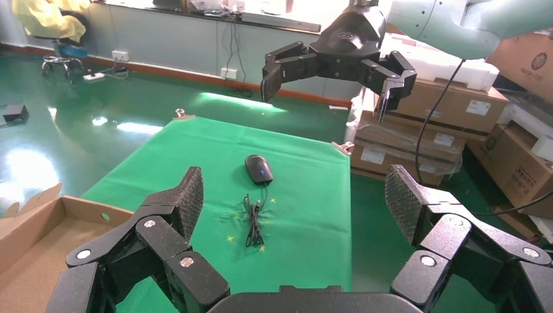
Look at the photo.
**Question:** Determine whether the mouse is narrower than 0.11 m.
**Answer:** Yes

